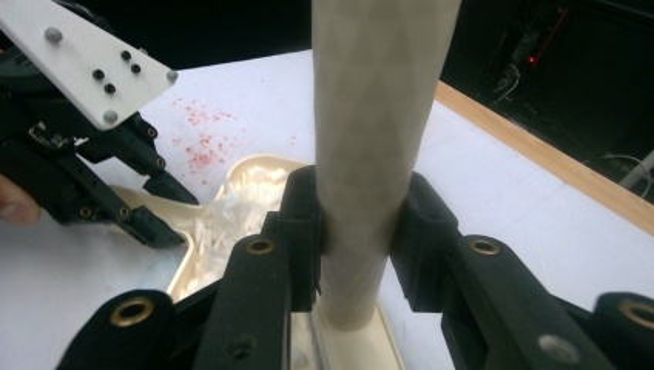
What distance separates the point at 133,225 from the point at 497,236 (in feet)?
0.942

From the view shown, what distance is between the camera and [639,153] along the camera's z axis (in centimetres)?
127.3

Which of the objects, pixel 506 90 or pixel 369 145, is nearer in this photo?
pixel 369 145

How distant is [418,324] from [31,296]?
249 mm

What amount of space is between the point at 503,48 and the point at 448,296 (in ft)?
5.727

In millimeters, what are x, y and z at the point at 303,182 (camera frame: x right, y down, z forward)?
(-7, -1, 95)

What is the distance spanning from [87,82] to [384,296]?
21.4 cm

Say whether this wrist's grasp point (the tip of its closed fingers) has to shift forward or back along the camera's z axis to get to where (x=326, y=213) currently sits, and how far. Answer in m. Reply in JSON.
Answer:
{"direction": "back", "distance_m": 0.025}

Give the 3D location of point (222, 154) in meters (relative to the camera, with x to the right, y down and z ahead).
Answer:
(-0.101, -0.029, 0.327)

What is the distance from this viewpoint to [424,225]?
0.076 meters

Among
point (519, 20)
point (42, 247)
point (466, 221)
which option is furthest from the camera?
point (519, 20)

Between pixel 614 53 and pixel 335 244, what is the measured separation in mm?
1729

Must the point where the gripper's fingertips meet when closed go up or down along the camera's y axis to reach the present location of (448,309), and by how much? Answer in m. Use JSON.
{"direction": "down", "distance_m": 0.022}

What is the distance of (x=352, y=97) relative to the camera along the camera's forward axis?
0.210 feet

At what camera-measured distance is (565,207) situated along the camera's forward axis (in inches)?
13.29

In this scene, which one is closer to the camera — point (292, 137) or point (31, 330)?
point (31, 330)

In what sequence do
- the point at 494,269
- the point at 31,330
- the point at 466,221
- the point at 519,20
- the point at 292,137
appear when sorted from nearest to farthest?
the point at 494,269, the point at 31,330, the point at 466,221, the point at 292,137, the point at 519,20

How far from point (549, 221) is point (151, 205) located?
352 millimetres

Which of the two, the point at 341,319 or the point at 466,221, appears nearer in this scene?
the point at 341,319

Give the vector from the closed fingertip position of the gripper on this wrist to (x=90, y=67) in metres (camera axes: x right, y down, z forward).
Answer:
(-0.113, -0.059, 0.034)

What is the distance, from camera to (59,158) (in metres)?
0.179

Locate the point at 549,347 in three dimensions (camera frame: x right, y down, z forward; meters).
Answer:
(0.031, 0.023, 0.047)

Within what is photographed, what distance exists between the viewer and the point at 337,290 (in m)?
0.112

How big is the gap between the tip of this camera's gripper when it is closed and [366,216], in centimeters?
2.9

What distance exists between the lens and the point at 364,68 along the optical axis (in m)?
0.059

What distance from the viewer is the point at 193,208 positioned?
0.811 ft

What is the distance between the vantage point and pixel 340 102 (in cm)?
6.6
